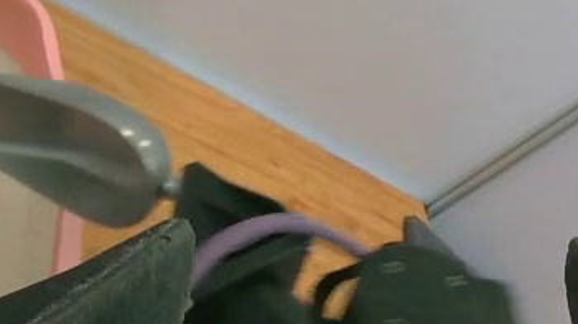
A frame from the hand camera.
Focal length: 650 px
**Based on this wrist cam shot, is the grey metal scoop at (83, 150) left of where the TCP is now? Yes or no?**
Yes.

**Report the distance the grey metal scoop at (83, 150) lies ahead of the fingertips along the gripper's heading. Round it. Spell it out.**
Seventeen centimetres.

